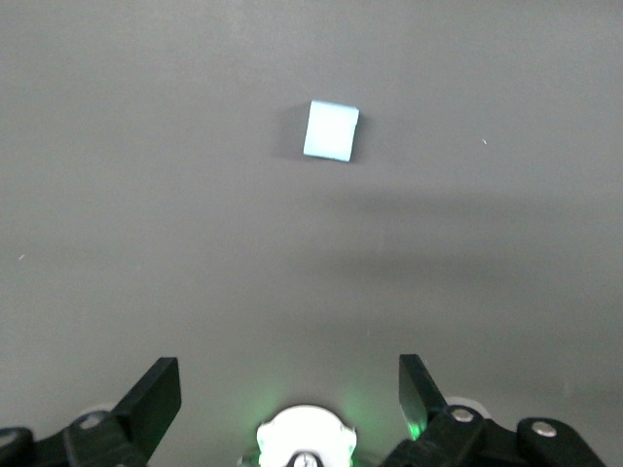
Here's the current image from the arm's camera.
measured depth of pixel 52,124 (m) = 0.511
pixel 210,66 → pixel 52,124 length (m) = 0.237
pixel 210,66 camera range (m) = 0.479
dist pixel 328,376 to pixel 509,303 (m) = 0.317
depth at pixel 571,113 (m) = 0.482
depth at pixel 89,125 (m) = 0.510
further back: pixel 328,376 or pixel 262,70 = pixel 328,376
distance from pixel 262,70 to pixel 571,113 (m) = 0.402
